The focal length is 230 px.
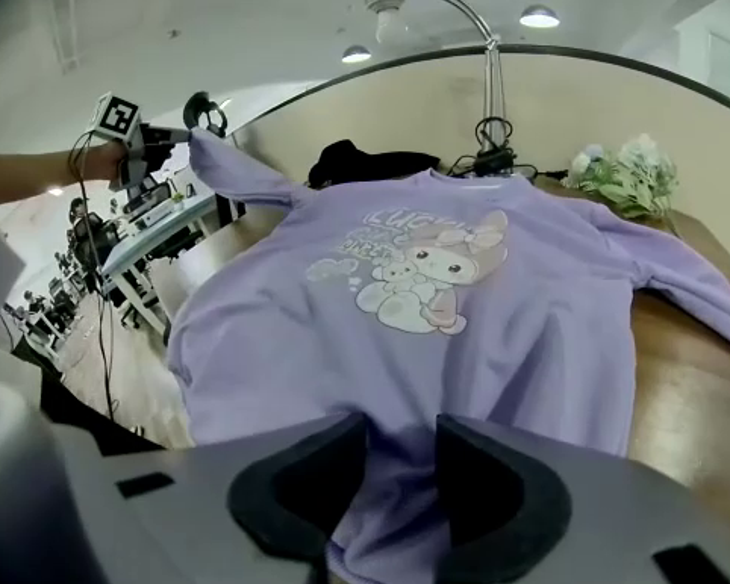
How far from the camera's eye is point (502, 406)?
0.321 ft

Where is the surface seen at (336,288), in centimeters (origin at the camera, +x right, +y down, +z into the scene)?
(-2.5, -0.4, 20.9)

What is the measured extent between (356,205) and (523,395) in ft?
1.070

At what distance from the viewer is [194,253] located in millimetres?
448

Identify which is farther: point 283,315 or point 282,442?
point 283,315

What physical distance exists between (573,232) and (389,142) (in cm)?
52.4

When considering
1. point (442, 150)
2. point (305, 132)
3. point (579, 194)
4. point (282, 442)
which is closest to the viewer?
point (282, 442)

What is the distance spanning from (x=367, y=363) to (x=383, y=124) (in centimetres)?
62.1

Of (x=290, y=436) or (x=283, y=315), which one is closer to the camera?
(x=290, y=436)

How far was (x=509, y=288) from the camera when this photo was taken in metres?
0.155

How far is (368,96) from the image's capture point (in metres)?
0.501

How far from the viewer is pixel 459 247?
0.700ft

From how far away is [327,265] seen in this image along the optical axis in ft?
0.801

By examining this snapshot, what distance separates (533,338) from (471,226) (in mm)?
161

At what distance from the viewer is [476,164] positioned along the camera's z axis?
312mm

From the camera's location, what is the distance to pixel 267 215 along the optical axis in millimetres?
480

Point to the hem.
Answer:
[373,542]

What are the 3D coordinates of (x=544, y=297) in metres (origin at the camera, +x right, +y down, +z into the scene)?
(0.129, 0.002, 0.135)
